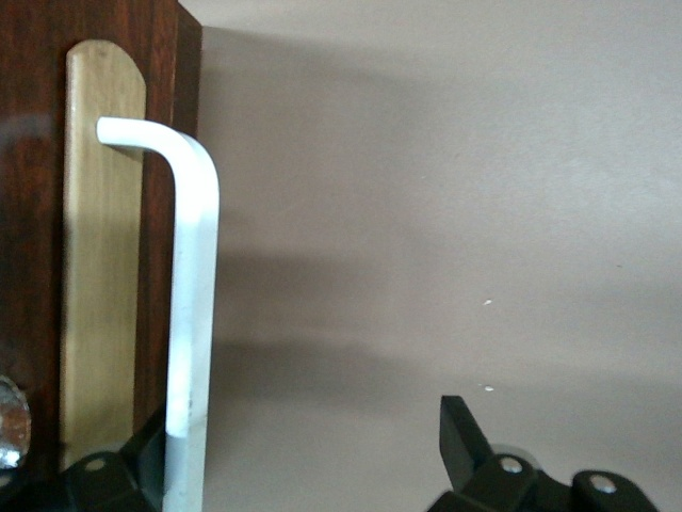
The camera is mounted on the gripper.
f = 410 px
In this photo, of point (500, 313) and the white bar handle located at (192, 321), the more distant one is point (500, 313).
The estimated depth of point (386, 236) from the camera is 260 millimetres.
Depth-wise, of point (339, 446) and point (65, 493), the nearer is point (65, 493).
The z-distance from the camera to point (492, 57) is 241 millimetres.
